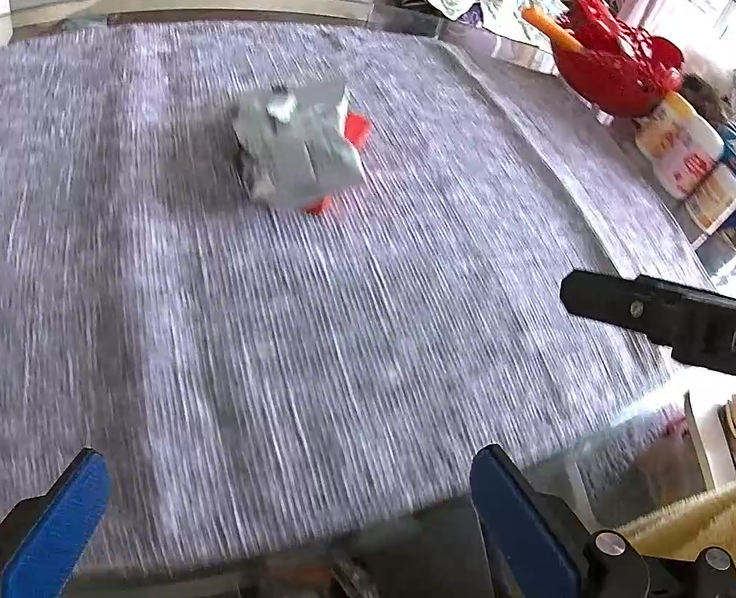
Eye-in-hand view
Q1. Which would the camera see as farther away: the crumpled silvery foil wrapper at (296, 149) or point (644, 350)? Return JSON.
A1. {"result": "point (644, 350)"}

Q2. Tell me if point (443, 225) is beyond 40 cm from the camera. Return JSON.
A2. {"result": false}

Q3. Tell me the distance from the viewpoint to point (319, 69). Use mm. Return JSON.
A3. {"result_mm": 317}

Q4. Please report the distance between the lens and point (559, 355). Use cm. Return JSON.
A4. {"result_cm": 22.6}

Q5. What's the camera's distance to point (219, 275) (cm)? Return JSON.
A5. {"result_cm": 18.5}

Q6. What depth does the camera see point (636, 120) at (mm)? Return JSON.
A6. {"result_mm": 509}

